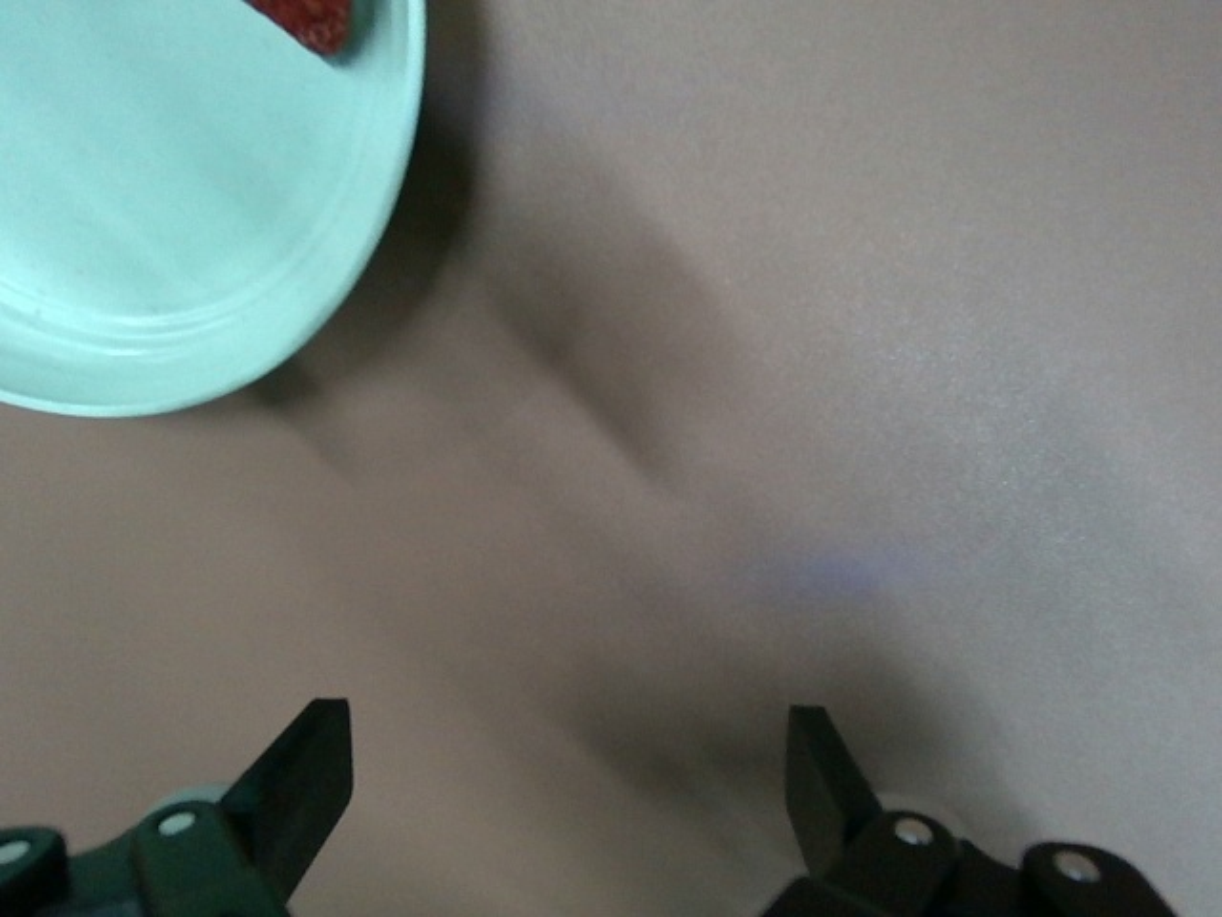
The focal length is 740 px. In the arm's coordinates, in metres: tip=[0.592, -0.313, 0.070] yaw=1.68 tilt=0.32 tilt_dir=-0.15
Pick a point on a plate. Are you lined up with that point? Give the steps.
Plate: at (201, 172)
Going straight down, the gripper lands at: (603, 571)
Error right in the image: about -0.099 m
Error up in the image: about 0.119 m
Image right, in the arm's axes = (cos(yaw), sin(yaw)) = (cos(1.68), sin(1.68)) = (-0.109, 0.994)
Image up, in the arm's axes = (-sin(yaw), cos(yaw)) = (-0.994, -0.109)
Move = error right * image right + error up * image up = -0.099 * (-0.109, 0.994) + 0.119 * (-0.994, -0.109) = (-0.107, -0.111) m
Target = tip + move = (0.592, -0.313) + (-0.107, -0.111) = (0.485, -0.424) m
Length of the move = sqrt((-0.107)^2 + (-0.111)^2) = 0.154 m
Lined up (within 0.02 m)? 0.154 >= 0.02, so no
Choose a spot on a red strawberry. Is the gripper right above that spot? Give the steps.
Red strawberry: at (312, 33)
Going straight down, the gripper lands at: (603, 571)
Error right in the image: about -0.058 m
Error up in the image: about 0.148 m
Image right, in the arm's axes = (cos(yaw), sin(yaw)) = (cos(1.68), sin(1.68)) = (-0.109, 0.994)
Image up, in the arm's axes = (-sin(yaw), cos(yaw)) = (-0.994, -0.109)
Move = error right * image right + error up * image up = -0.058 * (-0.109, 0.994) + 0.148 * (-0.994, -0.109) = (-0.141, -0.074) m
Target = tip + move = (0.592, -0.313) + (-0.141, -0.074) = (0.451, -0.387) m
Length of the move = sqrt((-0.141)^2 + (-0.074)^2) = 0.159 m
Lined up (within 0.02 m)? 0.159 >= 0.02, so no
